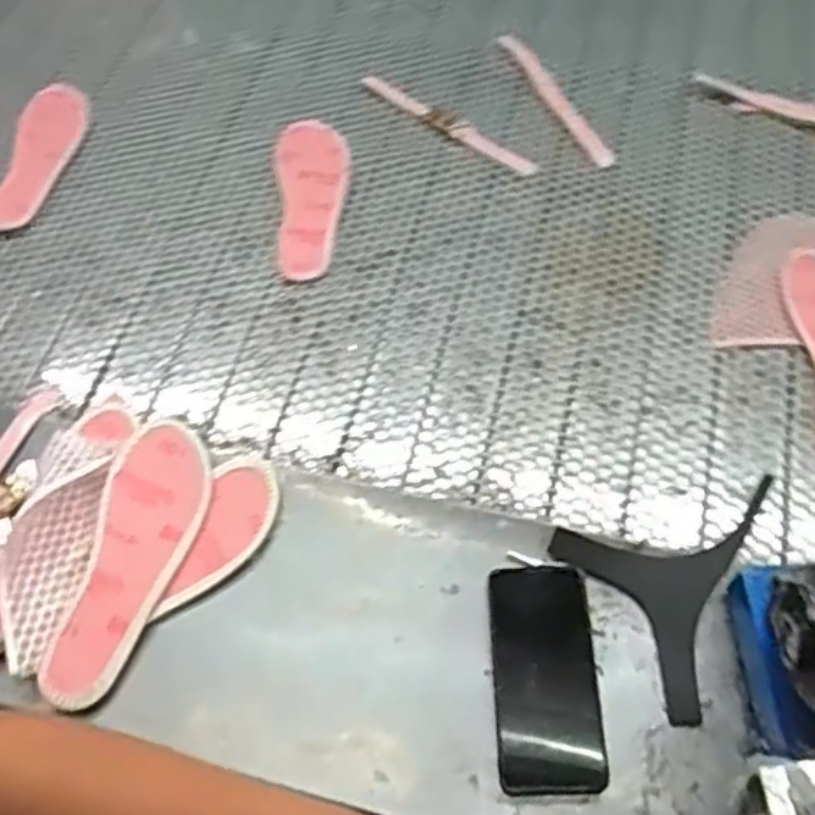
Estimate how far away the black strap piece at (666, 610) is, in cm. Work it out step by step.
Edge pixels: (772, 475), (674, 725)
Physical span across the view ~ 21.6 cm
Span in the image = sqrt((772 - 674)**2 + (725 - 475)**2) = 269 px
Focal length ~ 850 px
Distance from the camera = focal length * physical span / span in the image = 850 * 21.6 / 269 = 68.3 cm
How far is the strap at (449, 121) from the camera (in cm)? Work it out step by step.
Edge pixels: (361, 80), (537, 172)
Physical span across the view ~ 23.3 cm
Span in the image = sqrt((537 - 361)**2 + (172 - 80)**2) = 199 px
Distance from the camera = focal length * physical span / span in the image = 850 * 23.3 / 199 = 99.5 cm
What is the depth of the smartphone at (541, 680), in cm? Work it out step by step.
Edge pixels: (540, 565), (555, 795)
Physical span across the view ~ 17.7 cm
Span in the image = sqrt((555 - 540)**2 + (795 - 565)**2) = 230 px
Distance from the camera = focal length * physical span / span in the image = 850 * 17.7 / 230 = 65.4 cm
